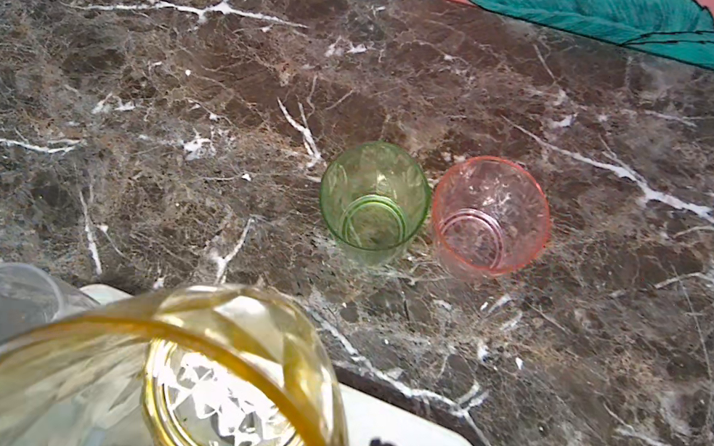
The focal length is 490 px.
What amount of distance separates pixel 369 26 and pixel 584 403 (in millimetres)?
391

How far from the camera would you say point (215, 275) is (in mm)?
445

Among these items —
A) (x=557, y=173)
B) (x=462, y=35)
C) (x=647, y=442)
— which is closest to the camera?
(x=647, y=442)

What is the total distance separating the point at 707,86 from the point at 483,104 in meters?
0.220

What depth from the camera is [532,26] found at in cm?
51.5

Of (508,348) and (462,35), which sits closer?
(508,348)

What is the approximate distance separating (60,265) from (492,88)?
446mm

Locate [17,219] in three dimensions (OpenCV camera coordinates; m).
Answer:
(-0.331, -0.004, 0.467)

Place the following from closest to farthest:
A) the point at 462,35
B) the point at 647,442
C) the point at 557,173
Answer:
1. the point at 647,442
2. the point at 557,173
3. the point at 462,35

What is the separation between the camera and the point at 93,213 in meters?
0.466

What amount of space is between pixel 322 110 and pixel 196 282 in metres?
0.197

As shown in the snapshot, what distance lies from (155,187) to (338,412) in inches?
16.65

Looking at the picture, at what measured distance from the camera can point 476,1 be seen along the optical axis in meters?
0.538

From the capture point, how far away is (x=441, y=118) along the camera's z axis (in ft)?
1.595

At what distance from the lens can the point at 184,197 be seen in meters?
0.468

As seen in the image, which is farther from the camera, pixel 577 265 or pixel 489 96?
pixel 489 96

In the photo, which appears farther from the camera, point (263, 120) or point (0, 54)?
point (0, 54)

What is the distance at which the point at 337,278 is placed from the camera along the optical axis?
442 mm

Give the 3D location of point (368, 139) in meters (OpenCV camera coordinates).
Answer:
(0.010, -0.078, 0.481)

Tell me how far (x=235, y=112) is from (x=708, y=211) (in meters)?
0.453

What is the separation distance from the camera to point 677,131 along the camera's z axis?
0.474 m

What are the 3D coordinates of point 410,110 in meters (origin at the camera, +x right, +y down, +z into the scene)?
(0.053, -0.106, 0.489)

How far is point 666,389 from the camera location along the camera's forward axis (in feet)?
1.339
